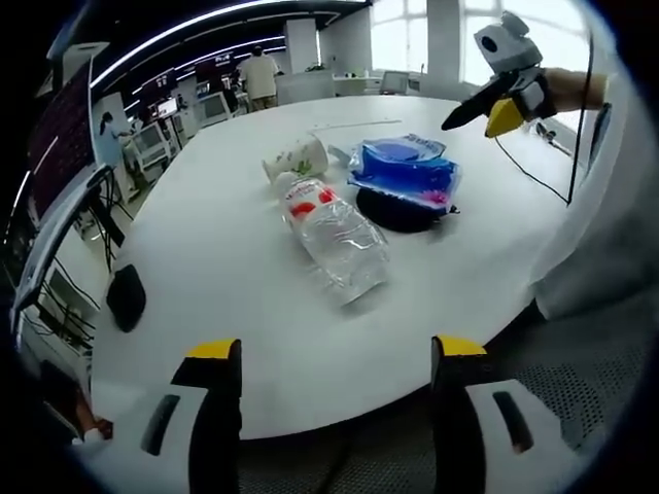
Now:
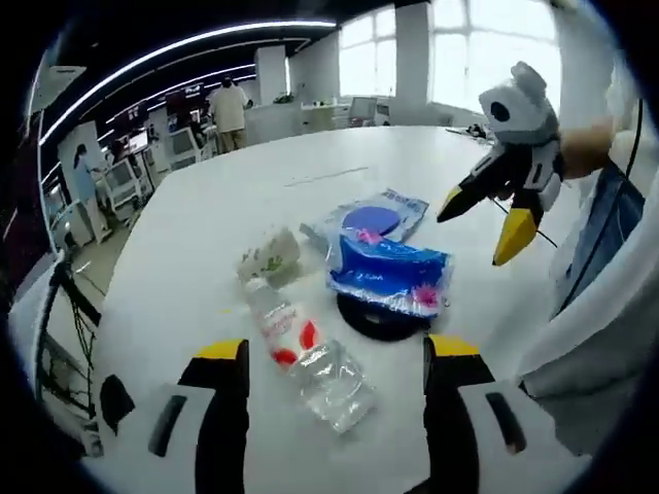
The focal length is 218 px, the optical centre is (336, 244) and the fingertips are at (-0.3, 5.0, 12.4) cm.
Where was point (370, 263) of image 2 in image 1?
[387, 169]
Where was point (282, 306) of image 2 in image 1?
[308, 180]
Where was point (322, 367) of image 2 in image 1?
[339, 229]
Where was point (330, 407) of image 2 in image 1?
[345, 268]
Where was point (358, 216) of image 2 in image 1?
[381, 147]
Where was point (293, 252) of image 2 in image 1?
[322, 163]
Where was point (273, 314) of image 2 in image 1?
[297, 183]
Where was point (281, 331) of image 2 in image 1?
[304, 193]
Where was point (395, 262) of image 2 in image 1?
[410, 168]
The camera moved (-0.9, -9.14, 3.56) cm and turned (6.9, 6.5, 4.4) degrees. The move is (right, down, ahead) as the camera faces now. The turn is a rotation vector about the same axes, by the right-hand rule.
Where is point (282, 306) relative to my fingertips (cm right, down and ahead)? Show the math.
Same point in image 1: (308, 180)
Lens distortion: small
With the camera's turn undone = (308, 180) rotated by (-6.9, -6.5, -4.4) degrees = (280, 210)
Parallax in y = 210 - 306 = -96 px
Pixels from centre = 210 - 244 = -34 px
Depth = (focal length * move down - pixels from centre * move ahead) / parallax = (218 * (-9.14) - (-34) * 3.56) / (-96) = (-1992.52 - (-121.04)) / (-96) = -1871.48 / (-96) = 19.5 cm
Right of the camera ≈ -5.1 cm
Down from the camera ≈ 5.9 cm
From the fingertips = (right, down, depth) - fingertips = (-5.1, 5.9, 19.5) - (-0.3, 5.0, 12.4) = (-4.8, 0.9, 7.1) cm
Is that point where the fingertips would close? no
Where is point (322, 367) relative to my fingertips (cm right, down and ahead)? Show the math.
Same point in image 1: (339, 229)
Lens distortion: too large to triangulate
Depth ≈ 14.8 cm
Right of the camera ≈ -1.1 cm
Down from the camera ≈ 9.5 cm
From the fingertips = (right, down, depth) - fingertips = (-1.1, 9.5, 14.8) - (-0.3, 5.0, 12.4) = (-0.8, 4.5, 2.4) cm
Is that point where the fingertips would close? no
